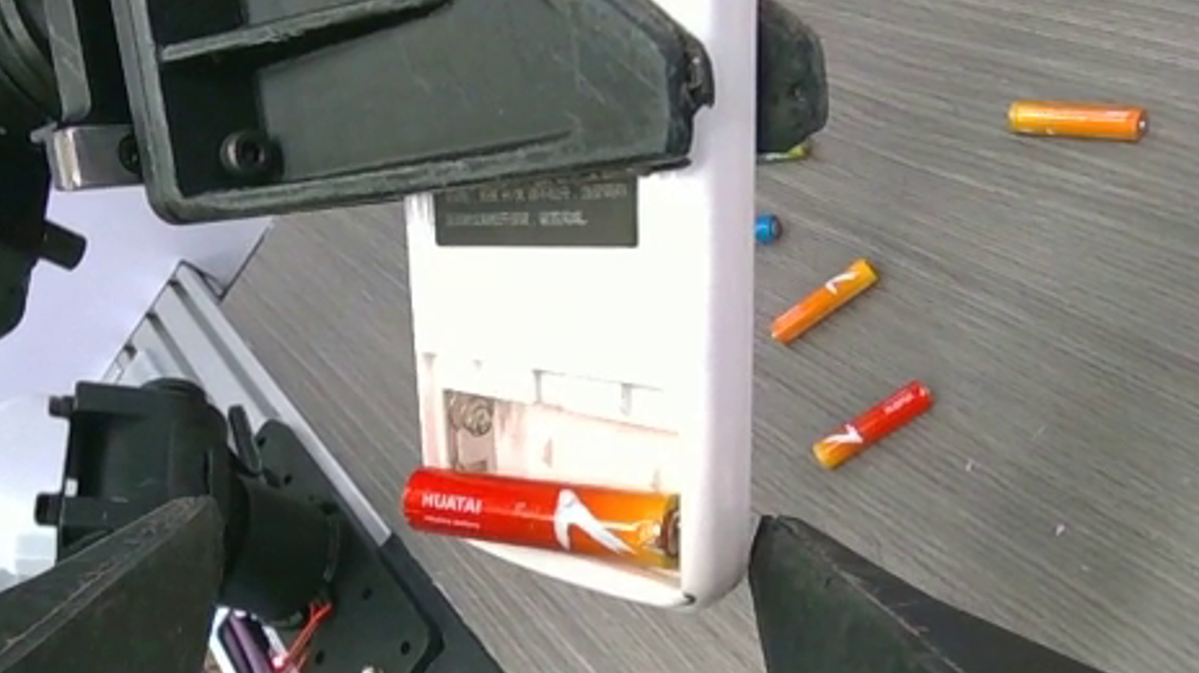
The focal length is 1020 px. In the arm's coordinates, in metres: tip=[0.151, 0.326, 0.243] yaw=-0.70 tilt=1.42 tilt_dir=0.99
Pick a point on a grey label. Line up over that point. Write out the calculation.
Grey label: at (545, 210)
Going straight down, the gripper lands at: (482, 533)
Error right in the image ≈ 0.031 m
Error up in the image ≈ 0.029 m
Image right, in the arm's axes = (cos(yaw), sin(yaw)) = (cos(-0.70), sin(-0.70)) = (0.765, -0.644)
Image up, in the arm's axes = (-sin(yaw), cos(yaw)) = (0.644, 0.765)
Move = error right * image right + error up * image up = 0.031 * (0.765, -0.644) + 0.029 * (0.644, 0.765) = (0.042, 0.002) m
Target = tip + move = (0.151, 0.326) + (0.042, 0.002) = (0.193, 0.328) m
Distance to move = sqrt(0.042^2 + 0.002^2) = 0.042 m
Already lined up (within 0.02 m)? 0.042 >= 0.02, so no
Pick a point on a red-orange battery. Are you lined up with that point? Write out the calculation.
Red-orange battery: at (627, 526)
Going straight down, the gripper lands at: (482, 533)
Error right in the image ≈ 0.026 m
Error up in the image ≈ -0.007 m
Image right, in the arm's axes = (cos(yaw), sin(yaw)) = (cos(-0.70), sin(-0.70)) = (0.765, -0.644)
Image up, in the arm's axes = (-sin(yaw), cos(yaw)) = (0.644, 0.765)
Move = error right * image right + error up * image up = 0.026 * (0.765, -0.644) + (-0.007) * (0.644, 0.765) = (0.015, -0.022) m
Target = tip + move = (0.151, 0.326) + (0.015, -0.022) = (0.166, 0.304) m
Distance to move = sqrt(0.015^2 + (-0.022)^2) = 0.027 m
Lined up (within 0.02 m)? 0.027 >= 0.02, so no
